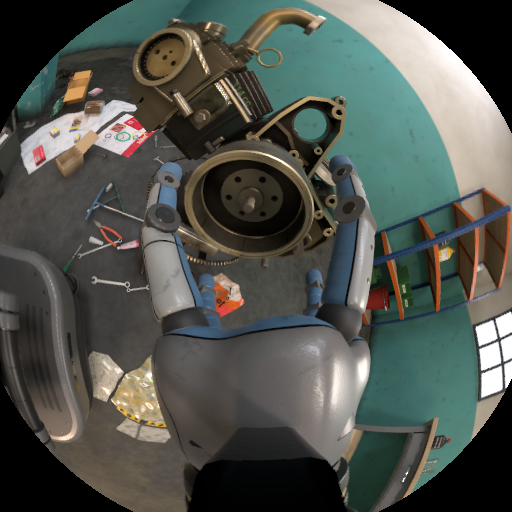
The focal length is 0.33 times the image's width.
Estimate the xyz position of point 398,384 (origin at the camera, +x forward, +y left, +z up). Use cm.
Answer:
(97.2, -149.7, -135.0)

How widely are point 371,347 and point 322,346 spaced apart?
8.030 ft

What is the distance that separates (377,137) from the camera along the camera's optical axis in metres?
0.89

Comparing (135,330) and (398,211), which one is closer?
(135,330)

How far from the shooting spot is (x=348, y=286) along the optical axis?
4.5 centimetres

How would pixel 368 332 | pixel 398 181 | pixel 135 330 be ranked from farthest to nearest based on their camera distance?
pixel 368 332 → pixel 398 181 → pixel 135 330

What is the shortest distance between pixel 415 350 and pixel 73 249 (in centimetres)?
275.9

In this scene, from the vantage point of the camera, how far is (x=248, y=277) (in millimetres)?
796

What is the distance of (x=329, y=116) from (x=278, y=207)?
0.418ft

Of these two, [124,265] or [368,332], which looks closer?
[124,265]

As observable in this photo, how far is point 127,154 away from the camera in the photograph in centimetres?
53.1

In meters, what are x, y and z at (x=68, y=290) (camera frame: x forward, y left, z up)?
(0.220, 0.441, -0.081)

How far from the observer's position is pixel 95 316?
34.8 cm

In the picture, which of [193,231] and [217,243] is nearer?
[217,243]

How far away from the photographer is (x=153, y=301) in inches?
1.78

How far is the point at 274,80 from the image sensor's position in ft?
3.10

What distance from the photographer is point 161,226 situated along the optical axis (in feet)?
0.18

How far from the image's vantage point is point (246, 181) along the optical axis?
5.87 inches

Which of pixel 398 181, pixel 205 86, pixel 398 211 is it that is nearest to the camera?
pixel 205 86

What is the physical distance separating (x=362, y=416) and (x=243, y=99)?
2.30 m

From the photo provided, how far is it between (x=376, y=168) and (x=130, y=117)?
5.907 feet

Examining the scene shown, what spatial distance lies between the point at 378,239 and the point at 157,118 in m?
1.86

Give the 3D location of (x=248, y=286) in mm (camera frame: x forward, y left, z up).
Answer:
(780, 35, -141)
